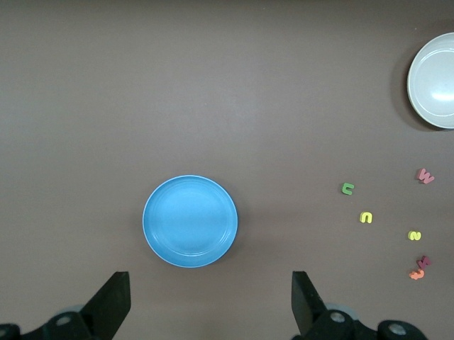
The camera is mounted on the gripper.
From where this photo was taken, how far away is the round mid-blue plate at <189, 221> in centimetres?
Roughly 59 centimetres from the viewpoint.
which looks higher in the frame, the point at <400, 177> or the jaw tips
In the frame, the point at <400, 177> appears higher than the jaw tips.
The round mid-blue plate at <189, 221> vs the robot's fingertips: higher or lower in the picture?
In the picture, the round mid-blue plate at <189, 221> appears higher than the robot's fingertips.
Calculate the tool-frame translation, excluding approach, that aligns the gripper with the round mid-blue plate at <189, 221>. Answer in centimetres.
The gripper should go 8 centimetres to the left and 8 centimetres down.
